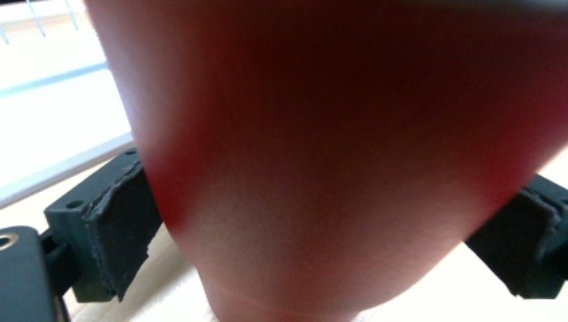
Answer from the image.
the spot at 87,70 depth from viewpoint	0.228 metres
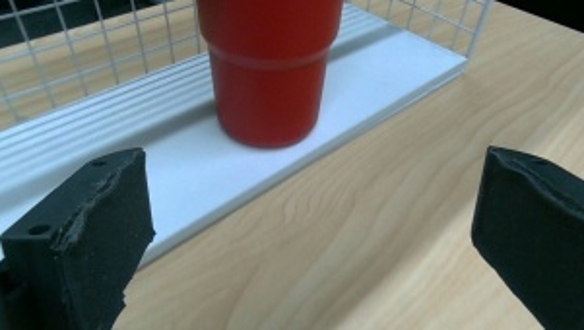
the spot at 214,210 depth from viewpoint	0.248 metres
